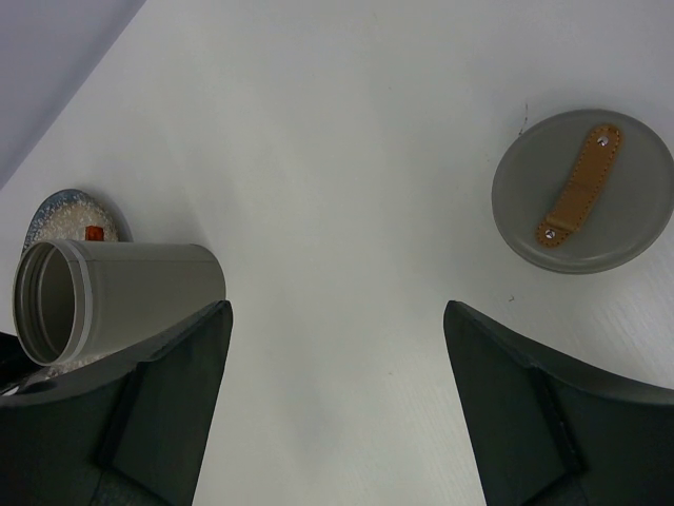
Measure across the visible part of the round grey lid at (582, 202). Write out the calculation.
Real span ≈ 10.5 cm
Edges: (582, 110), (582, 272)
Span in pixels = 272 - 110 = 162 px
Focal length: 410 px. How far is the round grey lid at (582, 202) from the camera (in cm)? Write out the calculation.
Depth = focal length * real span / span in pixels = 410 * 10.5 / 162 = 26.6 cm
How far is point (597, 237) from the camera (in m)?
0.257
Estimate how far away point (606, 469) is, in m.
0.061
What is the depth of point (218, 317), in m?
0.135
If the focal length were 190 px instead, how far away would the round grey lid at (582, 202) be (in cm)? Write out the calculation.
Depth = focal length * real span / span in pixels = 190 * 10.5 / 162 = 12.3 cm
